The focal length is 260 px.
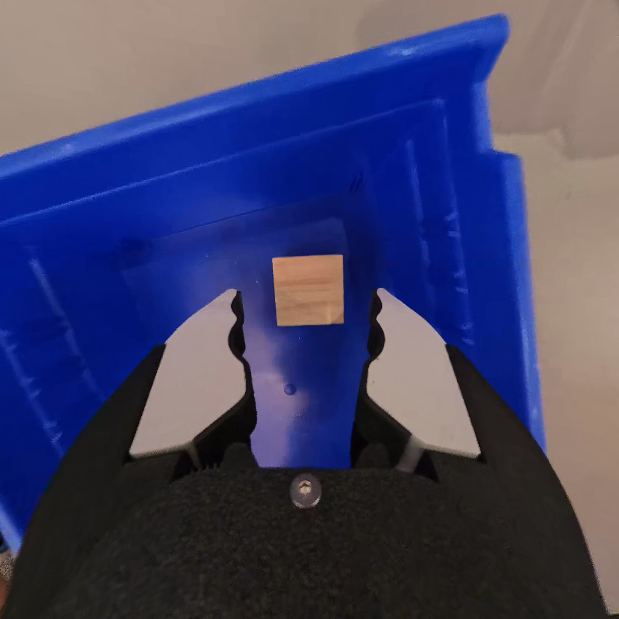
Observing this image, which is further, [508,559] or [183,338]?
[183,338]

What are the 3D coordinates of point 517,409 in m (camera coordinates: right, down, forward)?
(0.079, 0.038, 0.099)

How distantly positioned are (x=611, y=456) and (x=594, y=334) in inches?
4.44

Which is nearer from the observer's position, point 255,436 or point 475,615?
point 475,615

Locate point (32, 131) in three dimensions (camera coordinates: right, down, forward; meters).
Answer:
(-0.177, -0.114, 0.166)

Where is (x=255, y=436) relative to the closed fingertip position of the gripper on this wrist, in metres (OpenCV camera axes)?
(-0.043, 0.114, 0.069)

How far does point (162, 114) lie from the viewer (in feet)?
0.243

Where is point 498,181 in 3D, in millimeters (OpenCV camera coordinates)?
(59, -40, 80)

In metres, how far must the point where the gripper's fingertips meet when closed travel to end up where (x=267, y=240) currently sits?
0.059

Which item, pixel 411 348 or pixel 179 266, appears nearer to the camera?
pixel 411 348

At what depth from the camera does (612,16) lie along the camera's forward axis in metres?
0.151

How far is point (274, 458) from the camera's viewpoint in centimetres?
21.7

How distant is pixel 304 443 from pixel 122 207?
200mm

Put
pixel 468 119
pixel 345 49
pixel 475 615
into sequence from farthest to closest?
pixel 345 49
pixel 468 119
pixel 475 615

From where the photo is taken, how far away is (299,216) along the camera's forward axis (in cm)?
17.5

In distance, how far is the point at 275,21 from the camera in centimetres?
15.3

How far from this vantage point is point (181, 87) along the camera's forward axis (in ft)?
0.528

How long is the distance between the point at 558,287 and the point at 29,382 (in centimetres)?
31.8

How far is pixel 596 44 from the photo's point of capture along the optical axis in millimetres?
154

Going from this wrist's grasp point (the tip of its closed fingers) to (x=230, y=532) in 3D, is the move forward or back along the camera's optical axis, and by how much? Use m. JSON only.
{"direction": "back", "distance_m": 0.099}

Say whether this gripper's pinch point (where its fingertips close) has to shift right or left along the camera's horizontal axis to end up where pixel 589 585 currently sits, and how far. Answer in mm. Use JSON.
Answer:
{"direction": "right", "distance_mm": 46}

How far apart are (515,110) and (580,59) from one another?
0.043 m

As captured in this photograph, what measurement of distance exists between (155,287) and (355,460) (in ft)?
0.680

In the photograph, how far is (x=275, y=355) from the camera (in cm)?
19.7

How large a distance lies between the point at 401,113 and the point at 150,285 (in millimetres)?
181

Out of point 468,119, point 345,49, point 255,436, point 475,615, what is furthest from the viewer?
point 255,436

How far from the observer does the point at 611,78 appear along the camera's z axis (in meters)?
0.158
